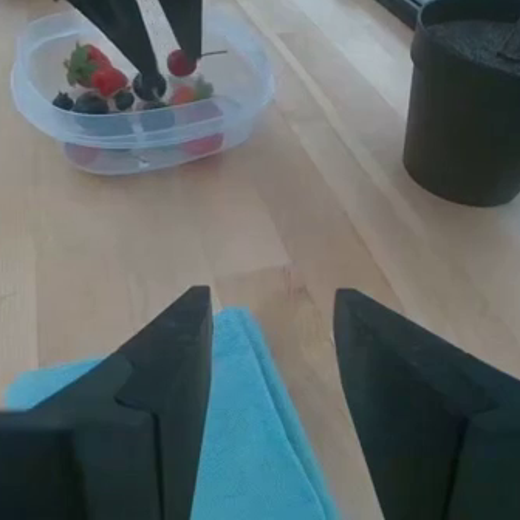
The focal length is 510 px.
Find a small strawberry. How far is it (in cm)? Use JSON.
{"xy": [88, 58], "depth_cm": 37.6}
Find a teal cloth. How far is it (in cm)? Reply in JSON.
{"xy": [260, 480], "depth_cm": 17.8}
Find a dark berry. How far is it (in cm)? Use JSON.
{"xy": [147, 85], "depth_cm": 35.7}
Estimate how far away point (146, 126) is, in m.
0.298
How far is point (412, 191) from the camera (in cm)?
33.2
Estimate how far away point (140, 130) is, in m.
0.297
